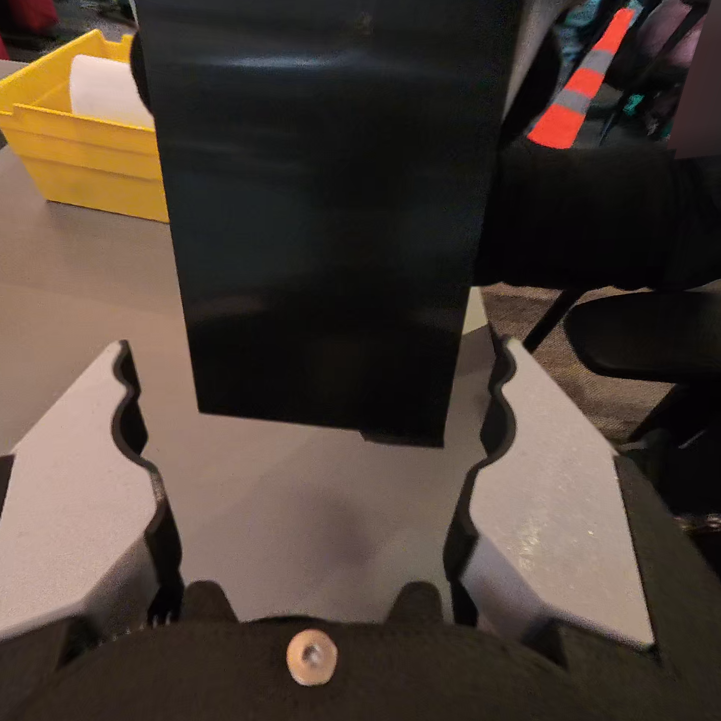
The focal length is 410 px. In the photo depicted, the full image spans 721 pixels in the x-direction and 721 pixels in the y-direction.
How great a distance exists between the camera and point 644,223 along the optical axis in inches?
12.74

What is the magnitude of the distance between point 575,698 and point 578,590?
0.057ft

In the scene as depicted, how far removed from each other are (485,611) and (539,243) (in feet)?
0.974

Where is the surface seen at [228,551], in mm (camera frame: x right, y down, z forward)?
(-82, 118, 241)

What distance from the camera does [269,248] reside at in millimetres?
94

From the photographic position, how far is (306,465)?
28.6 cm

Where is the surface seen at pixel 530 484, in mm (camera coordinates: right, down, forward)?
(31, 23, 80)

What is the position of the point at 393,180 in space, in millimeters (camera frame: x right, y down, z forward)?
(6, -37, 89)

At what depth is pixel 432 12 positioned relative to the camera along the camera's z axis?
0.077 metres

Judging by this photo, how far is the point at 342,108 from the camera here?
0.272 feet

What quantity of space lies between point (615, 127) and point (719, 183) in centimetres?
290.4

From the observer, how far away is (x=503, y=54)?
0.080 meters

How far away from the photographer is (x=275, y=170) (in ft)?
0.286

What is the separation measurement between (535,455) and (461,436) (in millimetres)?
248

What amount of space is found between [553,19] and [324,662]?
0.118 metres

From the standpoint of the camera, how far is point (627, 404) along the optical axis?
135.0cm

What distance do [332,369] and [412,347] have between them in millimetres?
21

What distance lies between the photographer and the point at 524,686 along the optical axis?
0.048 meters
